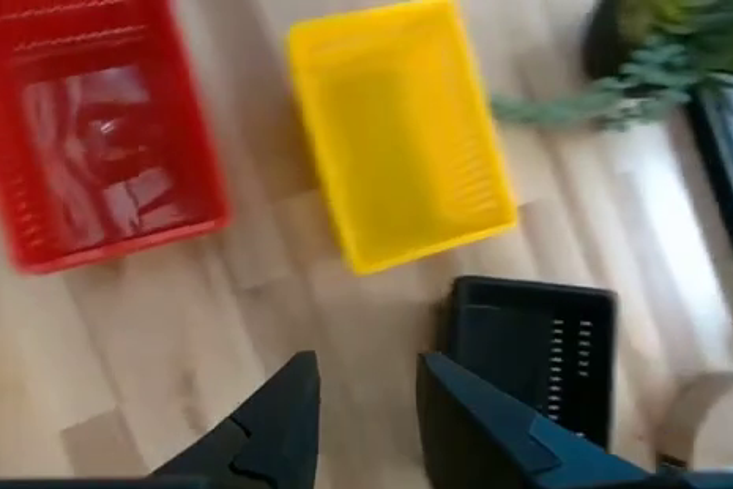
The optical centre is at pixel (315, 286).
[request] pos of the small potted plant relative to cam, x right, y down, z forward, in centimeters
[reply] (23.8, -16.4, 35.1)
